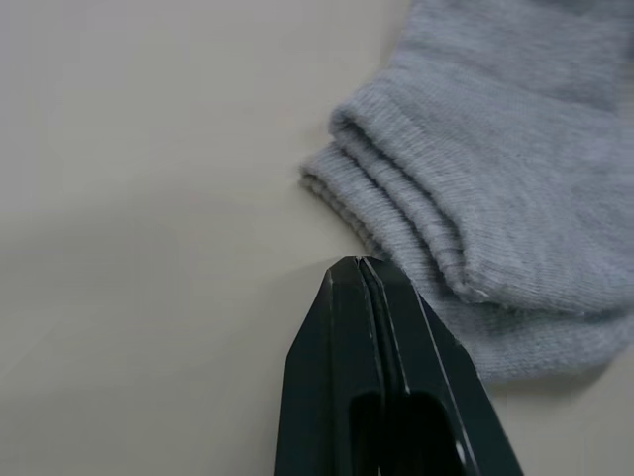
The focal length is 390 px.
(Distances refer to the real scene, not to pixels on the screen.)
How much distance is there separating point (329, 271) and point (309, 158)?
0.134 feet

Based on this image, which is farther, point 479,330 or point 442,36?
point 442,36

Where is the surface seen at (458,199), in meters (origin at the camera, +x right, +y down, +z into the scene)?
(0.033, -0.009, 0.090)

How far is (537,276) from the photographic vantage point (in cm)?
8.2

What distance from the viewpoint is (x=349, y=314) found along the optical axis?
2.64 inches

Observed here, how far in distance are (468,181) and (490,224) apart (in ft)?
0.043

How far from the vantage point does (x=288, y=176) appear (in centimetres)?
11.5

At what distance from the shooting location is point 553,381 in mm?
95

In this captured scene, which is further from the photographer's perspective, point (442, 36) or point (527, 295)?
point (442, 36)

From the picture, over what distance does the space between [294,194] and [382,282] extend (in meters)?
0.047

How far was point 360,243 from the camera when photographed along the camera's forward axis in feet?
0.327

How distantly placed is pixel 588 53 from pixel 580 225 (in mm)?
75

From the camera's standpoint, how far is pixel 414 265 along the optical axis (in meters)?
0.091

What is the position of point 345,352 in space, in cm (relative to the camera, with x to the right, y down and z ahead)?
(0.5, 1.8, 6.1)

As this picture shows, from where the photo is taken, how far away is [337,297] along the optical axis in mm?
70

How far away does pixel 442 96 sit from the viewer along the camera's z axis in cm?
10.6

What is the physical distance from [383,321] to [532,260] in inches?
1.61

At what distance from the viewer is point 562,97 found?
127 millimetres

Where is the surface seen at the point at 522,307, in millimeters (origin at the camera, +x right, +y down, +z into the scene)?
(44, 15, 83)

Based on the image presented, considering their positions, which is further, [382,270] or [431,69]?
[431,69]

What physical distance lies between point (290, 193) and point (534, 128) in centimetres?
7.6
